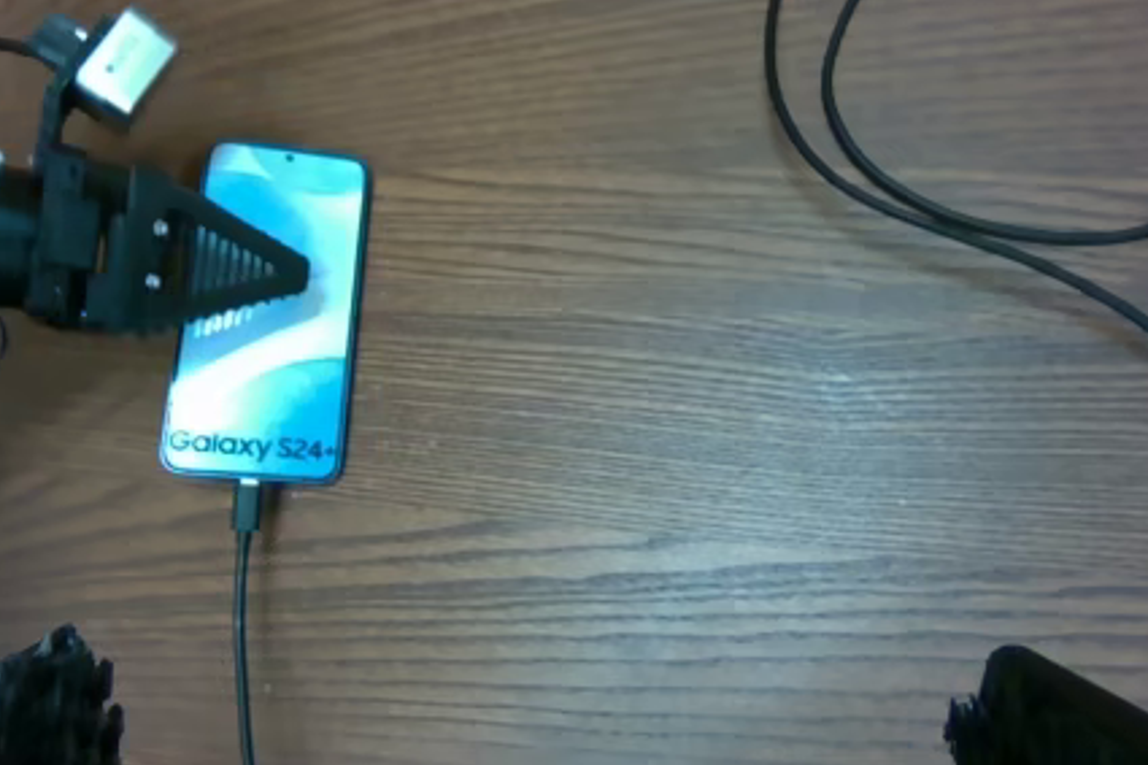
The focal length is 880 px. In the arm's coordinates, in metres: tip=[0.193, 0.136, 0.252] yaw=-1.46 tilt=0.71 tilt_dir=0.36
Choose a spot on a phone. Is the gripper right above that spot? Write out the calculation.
Phone: at (257, 398)
Where the gripper would land: (696, 621)
Gap right in the picture ≈ -0.190 m
Gap up in the picture ≈ 0.095 m
Picture right, in the arm's axes = (cos(yaw), sin(yaw)) = (cos(-1.46), sin(-1.46)) = (0.111, -0.994)
Picture up, in the arm's axes = (-sin(yaw), cos(yaw)) = (0.994, 0.111)
Move = gap right × picture right + gap up × picture up = -0.190 × (0.111, -0.994) + 0.095 × (0.994, 0.111) = (0.073, 0.199) m
New position = tip + move = (0.193, 0.136) + (0.073, 0.199) = (0.266, 0.335) m
Length of the move = √(0.073² + 0.199²) = 0.212 m
Lined up (within 0.02 m)? 0.212 ≥ 0.02, so no
